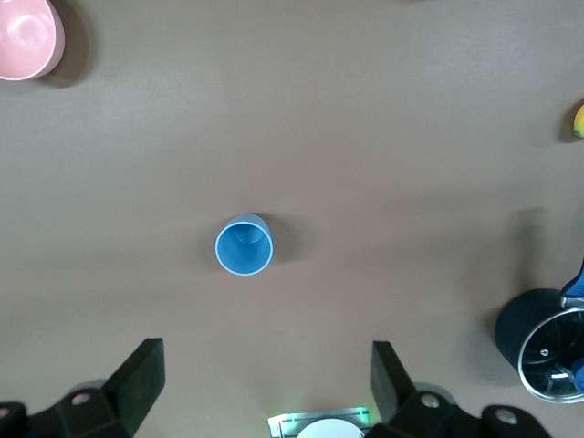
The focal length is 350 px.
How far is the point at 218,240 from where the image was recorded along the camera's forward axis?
0.484 metres

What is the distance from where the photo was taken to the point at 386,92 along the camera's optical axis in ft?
1.760

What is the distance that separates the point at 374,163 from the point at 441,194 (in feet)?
0.404

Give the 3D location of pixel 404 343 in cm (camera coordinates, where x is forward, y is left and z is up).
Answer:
(64.9, -20.4, -22.7)

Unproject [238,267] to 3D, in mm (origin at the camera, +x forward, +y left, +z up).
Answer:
(512, 81, -69)

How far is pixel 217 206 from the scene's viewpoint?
0.584m

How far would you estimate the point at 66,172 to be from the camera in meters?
0.569

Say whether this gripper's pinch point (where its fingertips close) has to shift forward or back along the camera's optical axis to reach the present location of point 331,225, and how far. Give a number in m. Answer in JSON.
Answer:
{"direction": "forward", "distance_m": 0.428}

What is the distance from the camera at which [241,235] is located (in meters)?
0.587

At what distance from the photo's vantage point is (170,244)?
1.971 ft

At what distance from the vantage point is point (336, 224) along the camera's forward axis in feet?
1.939

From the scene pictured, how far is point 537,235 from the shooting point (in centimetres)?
59.4

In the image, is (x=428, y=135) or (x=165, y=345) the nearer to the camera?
(x=428, y=135)

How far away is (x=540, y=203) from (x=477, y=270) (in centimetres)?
15.0

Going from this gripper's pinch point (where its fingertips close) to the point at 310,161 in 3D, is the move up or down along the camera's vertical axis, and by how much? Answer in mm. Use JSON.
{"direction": "up", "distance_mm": 153}

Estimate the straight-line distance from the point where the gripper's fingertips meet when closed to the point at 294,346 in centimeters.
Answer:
51.7

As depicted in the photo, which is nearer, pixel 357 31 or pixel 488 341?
pixel 357 31

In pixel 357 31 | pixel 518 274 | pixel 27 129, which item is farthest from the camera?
pixel 518 274

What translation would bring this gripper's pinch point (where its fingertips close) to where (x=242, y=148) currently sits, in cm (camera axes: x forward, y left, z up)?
(39.5, 7.1, 17.4)

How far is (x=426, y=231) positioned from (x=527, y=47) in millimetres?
310

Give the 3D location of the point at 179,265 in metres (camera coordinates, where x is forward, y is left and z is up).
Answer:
(0.611, 0.199, -0.079)

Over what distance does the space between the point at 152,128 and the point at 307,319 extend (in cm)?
41.6

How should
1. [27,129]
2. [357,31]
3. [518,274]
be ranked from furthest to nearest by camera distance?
[518,274], [27,129], [357,31]

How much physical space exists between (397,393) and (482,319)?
61.9 centimetres

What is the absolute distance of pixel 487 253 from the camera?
0.603 metres

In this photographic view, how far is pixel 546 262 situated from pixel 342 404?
45.3cm

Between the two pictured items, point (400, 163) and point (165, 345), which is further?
point (165, 345)
